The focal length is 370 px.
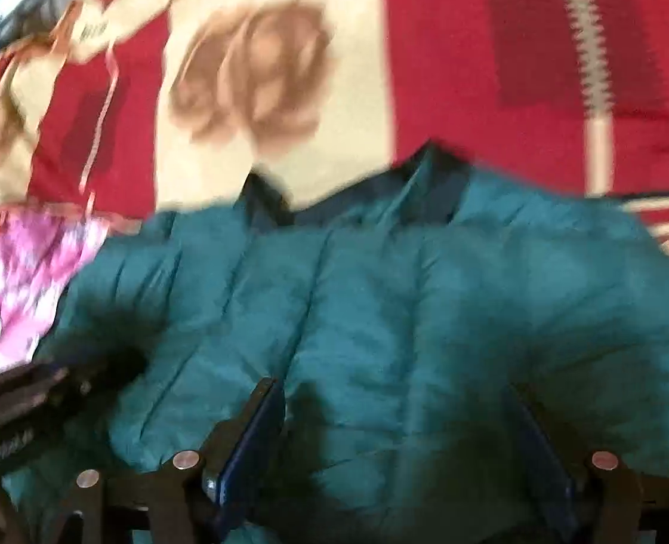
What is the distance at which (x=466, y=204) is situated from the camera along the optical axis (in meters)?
0.203

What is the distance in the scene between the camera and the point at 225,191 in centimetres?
32.4

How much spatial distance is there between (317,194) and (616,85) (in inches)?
9.11

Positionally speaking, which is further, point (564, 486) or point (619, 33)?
point (619, 33)

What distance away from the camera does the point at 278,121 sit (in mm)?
282

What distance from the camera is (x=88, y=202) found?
0.414 m

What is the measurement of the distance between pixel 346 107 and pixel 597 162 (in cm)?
17.9

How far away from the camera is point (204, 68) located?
0.313m

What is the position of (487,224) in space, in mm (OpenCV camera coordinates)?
(87, -28, 197)

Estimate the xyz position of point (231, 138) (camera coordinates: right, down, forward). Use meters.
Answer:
(-0.096, -0.119, 0.309)

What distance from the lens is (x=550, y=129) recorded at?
0.192 meters

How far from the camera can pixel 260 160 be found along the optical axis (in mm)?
299

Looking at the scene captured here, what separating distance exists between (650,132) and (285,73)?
0.273m

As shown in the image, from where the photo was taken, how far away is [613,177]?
180 millimetres

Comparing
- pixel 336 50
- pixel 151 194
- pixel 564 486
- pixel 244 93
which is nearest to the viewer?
pixel 564 486

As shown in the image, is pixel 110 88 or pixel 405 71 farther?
pixel 110 88

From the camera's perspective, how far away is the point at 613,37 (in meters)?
0.152

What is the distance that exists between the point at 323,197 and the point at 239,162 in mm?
92

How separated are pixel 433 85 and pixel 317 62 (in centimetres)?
9.4

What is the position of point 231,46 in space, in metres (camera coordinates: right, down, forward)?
(-0.104, -0.211, 0.293)

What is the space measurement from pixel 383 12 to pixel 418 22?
0.029 m

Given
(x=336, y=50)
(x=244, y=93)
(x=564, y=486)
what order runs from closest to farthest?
(x=564, y=486) < (x=336, y=50) < (x=244, y=93)

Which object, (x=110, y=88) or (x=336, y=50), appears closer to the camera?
(x=336, y=50)
